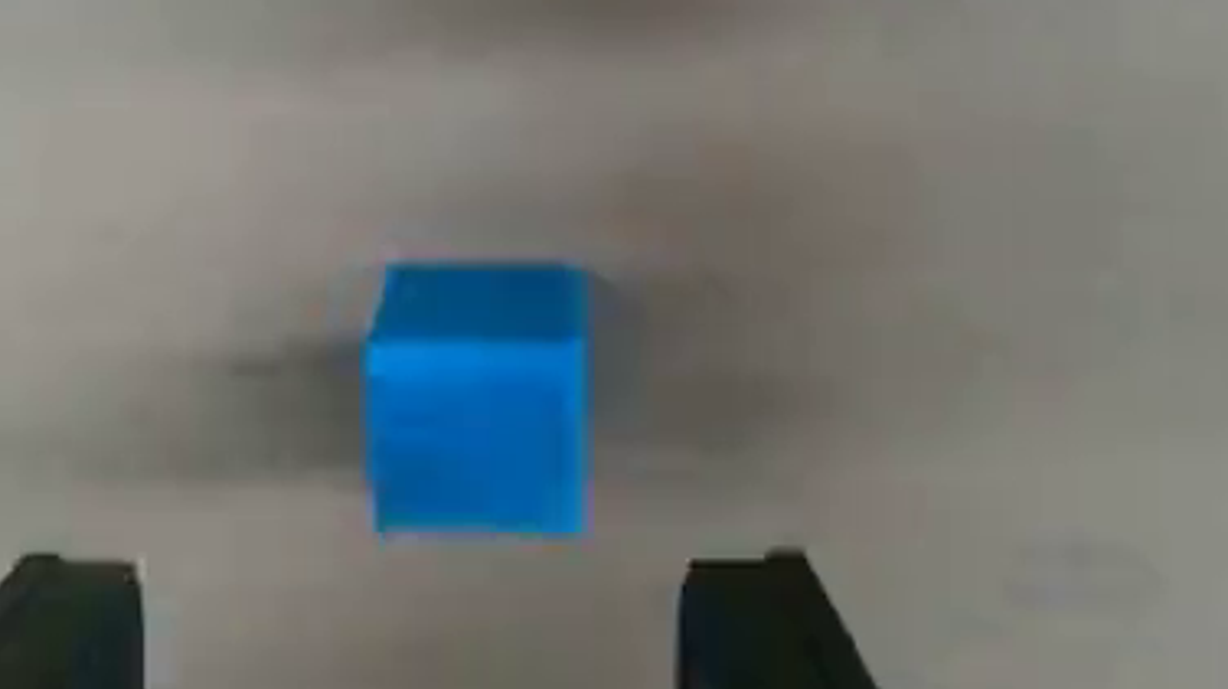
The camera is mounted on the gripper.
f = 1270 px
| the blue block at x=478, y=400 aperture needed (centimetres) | 3.6 |
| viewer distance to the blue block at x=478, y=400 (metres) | 0.201 |
